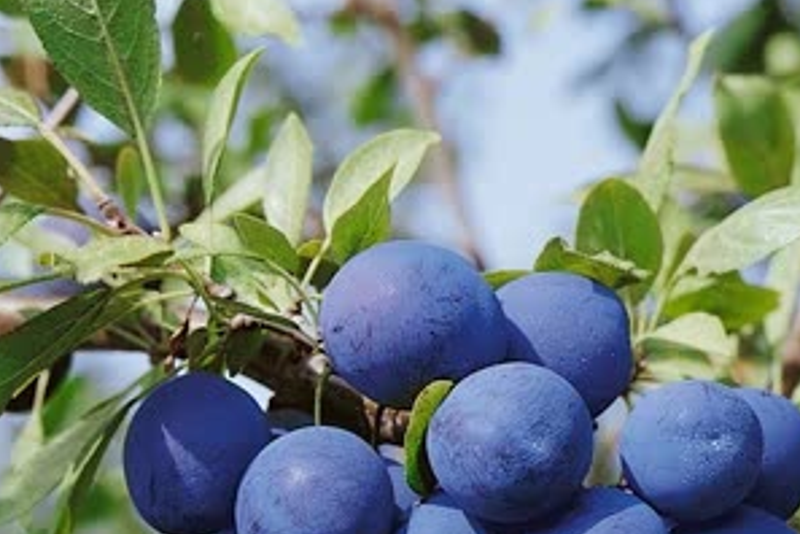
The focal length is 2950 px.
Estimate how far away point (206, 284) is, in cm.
52.9
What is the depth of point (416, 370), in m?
0.514
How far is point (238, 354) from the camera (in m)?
0.548
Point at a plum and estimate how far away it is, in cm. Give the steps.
Position in the image: (410, 319)
Edges: (321, 327), (502, 314)
Size in pixels = sqrt((502 - 321)^2 + (327 - 314)^2) = 181 px
Physical size: about 3.1 cm
Depth = focal length * physical size / size in pixels = 2950 * 3.1 / 181 = 50.5 cm
